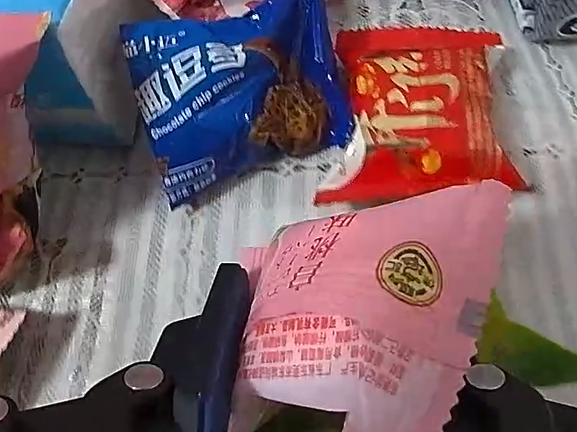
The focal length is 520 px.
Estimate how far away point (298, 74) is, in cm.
14.9
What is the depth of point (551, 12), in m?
0.16
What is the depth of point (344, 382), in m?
0.07
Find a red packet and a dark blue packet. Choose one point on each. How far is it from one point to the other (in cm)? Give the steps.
Red packet: at (421, 98), depth ≈ 13.5 cm
Dark blue packet: at (231, 94), depth ≈ 13.6 cm
Offset in the image plane ≈ 5.1 cm
Depth offset = 13.6 - 13.5 = 0.1 cm
Total distance = √(offset in the image plane² + depth offset²) = √(5.1² + 0.1²) = 5.1 cm
